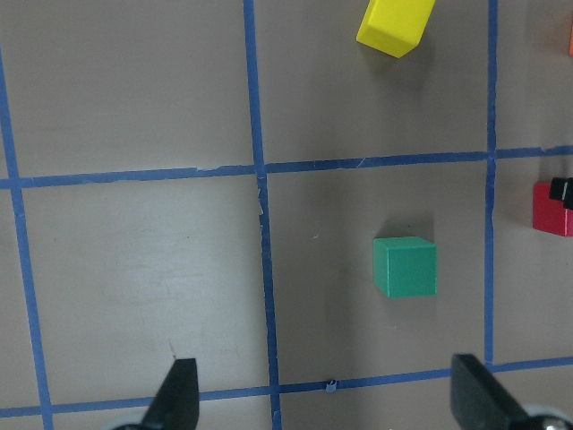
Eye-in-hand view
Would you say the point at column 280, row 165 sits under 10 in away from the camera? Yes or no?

No

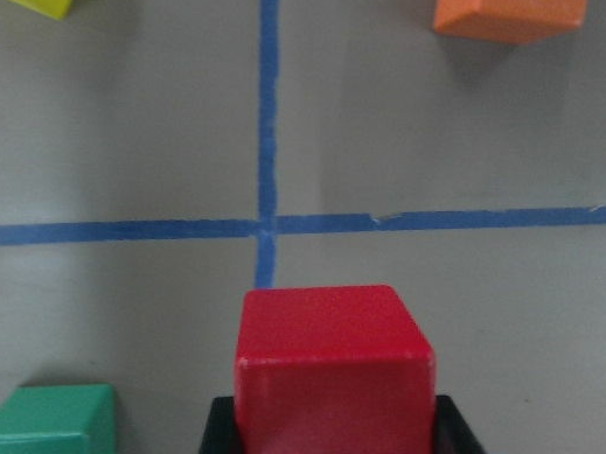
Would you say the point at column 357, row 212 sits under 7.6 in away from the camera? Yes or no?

No

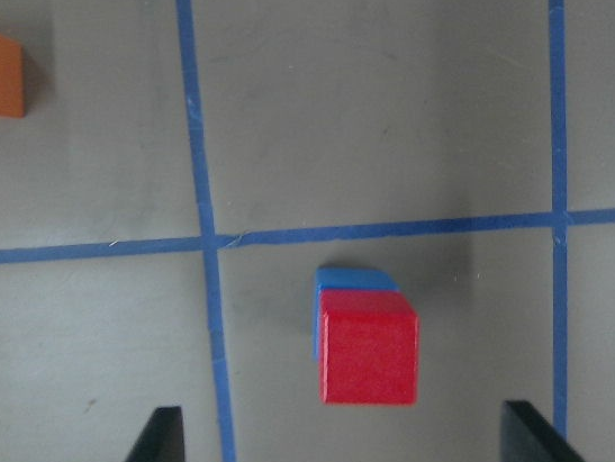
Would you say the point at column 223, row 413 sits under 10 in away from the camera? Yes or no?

No

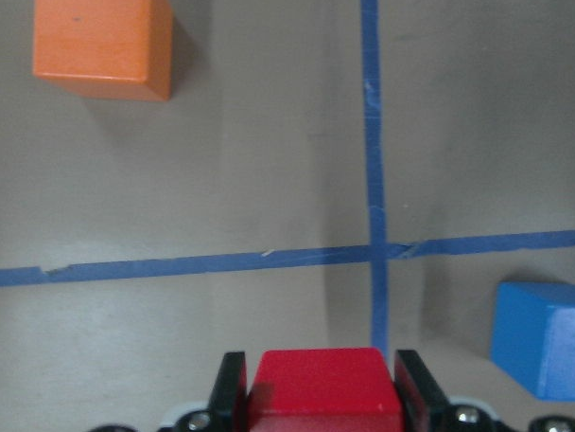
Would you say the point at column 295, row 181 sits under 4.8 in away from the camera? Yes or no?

No

